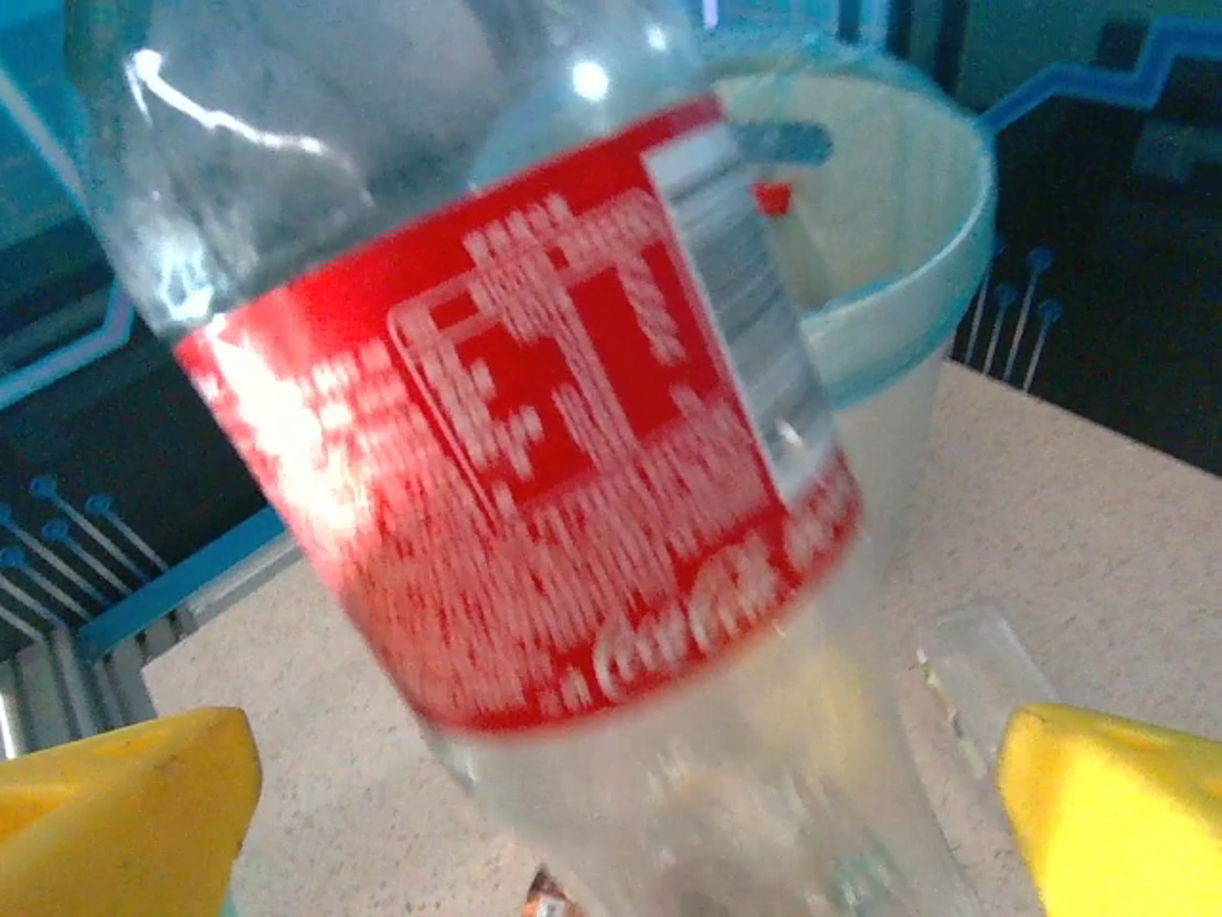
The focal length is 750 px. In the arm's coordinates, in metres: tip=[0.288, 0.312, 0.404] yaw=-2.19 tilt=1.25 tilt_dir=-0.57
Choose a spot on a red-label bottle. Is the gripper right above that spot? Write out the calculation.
Red-label bottle: at (556, 478)
Spot straight below the gripper: (625, 743)
Gap right in the picture: about 0.003 m
Gap up in the picture: about 0.001 m
Picture right, in the arm's axes = (cos(yaw), sin(yaw)) = (cos(-2.19), sin(-2.19)) = (-0.580, -0.814)
Picture up, in the arm's axes = (-sin(yaw), cos(yaw)) = (0.814, -0.580)
Move = gap right * picture right + gap up * picture up = 0.003 * (-0.580, -0.814) + 0.001 * (0.814, -0.580) = (-0.001, -0.003) m
Target = tip + move = (0.288, 0.312) + (-0.001, -0.003) = (0.287, 0.309) m
Distance to move = sqrt((-0.001)^2 + (-0.003)^2) = 0.003 m
Lined up (within 0.02 m)? 0.003 < 0.02, so yes
